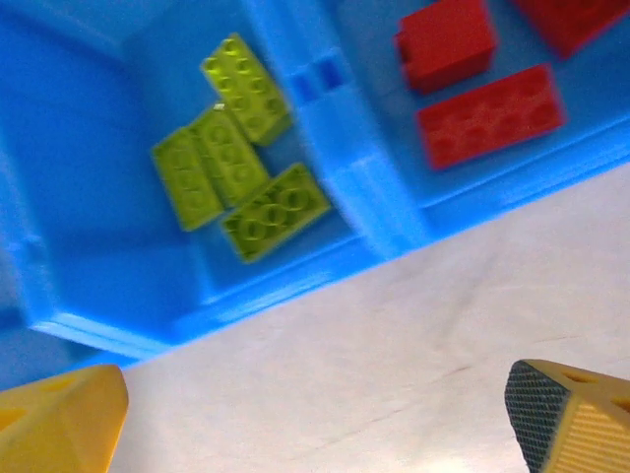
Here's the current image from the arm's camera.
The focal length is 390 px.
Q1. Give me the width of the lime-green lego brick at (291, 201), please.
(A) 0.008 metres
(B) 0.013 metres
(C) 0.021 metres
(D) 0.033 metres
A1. D

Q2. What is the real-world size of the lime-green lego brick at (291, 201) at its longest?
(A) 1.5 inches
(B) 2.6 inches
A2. B

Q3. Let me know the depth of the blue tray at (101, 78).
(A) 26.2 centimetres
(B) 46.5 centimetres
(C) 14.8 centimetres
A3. A

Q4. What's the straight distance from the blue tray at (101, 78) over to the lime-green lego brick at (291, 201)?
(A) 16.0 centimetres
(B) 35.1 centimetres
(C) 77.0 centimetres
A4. A

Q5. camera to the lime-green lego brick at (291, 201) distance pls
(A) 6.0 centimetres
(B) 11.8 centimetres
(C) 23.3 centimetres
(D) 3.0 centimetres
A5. C

